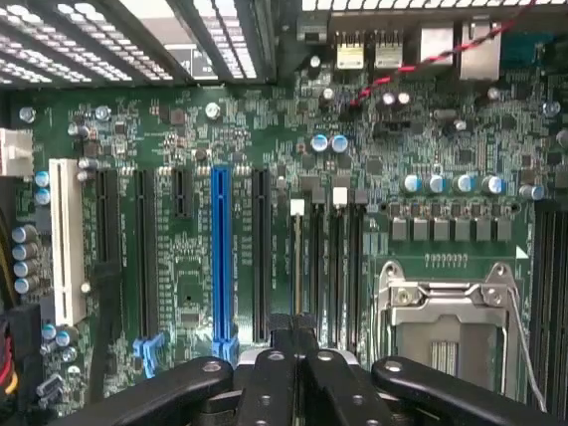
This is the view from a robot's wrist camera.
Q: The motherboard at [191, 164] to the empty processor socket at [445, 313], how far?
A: 0.153 metres
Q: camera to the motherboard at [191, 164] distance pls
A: 0.206 metres
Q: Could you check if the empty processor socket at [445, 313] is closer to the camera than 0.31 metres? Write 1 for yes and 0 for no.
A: 1
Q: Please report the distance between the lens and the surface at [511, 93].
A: 0.201 metres
